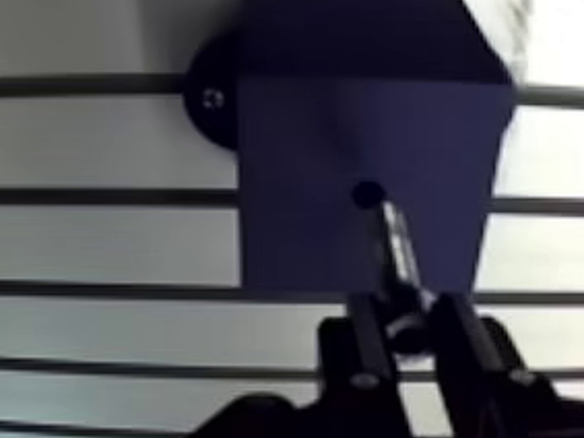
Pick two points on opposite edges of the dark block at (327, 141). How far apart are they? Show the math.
Physical span ≈ 7.6 cm
Edge pixels: (230, 139), (500, 147)
Span in the image = sqrt((500 - 230)^2 + (147 - 139)^2) = 270 px
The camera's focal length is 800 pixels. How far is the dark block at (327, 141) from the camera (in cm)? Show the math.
Distance from the camera = focal length * physical span / span in the image = 800 * 7.6 / 270 = 22.5 cm
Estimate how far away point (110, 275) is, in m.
0.340
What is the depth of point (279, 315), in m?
0.351
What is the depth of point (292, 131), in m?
0.215
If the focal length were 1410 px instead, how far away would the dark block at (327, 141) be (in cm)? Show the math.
Distance from the camera = focal length * physical span / span in the image = 1410 * 7.6 / 270 = 39.7 cm
